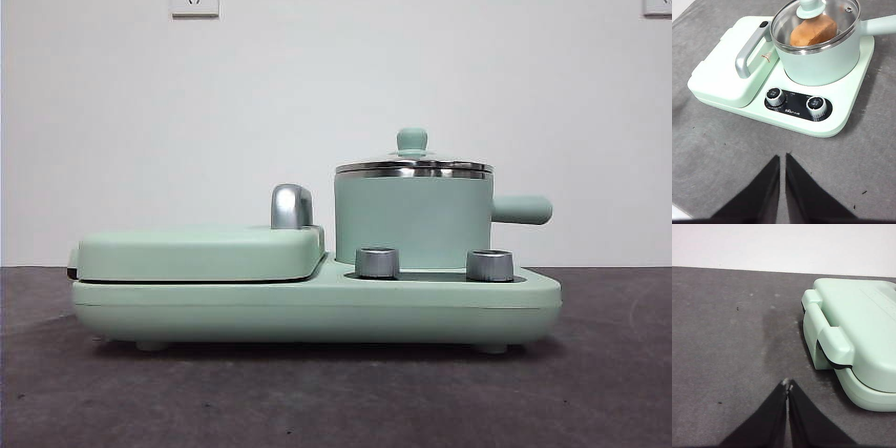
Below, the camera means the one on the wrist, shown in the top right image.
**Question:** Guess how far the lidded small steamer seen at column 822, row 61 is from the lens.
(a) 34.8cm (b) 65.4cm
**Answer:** (a)

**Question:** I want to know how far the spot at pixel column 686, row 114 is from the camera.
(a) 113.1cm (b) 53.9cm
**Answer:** (b)

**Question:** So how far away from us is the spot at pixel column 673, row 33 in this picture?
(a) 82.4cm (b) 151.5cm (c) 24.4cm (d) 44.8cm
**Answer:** (a)

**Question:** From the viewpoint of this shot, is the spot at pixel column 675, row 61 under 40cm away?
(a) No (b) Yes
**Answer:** (a)

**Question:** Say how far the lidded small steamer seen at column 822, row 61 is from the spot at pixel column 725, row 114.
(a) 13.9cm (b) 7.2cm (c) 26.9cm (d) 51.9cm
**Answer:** (c)

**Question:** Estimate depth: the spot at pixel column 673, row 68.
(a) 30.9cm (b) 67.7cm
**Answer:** (b)

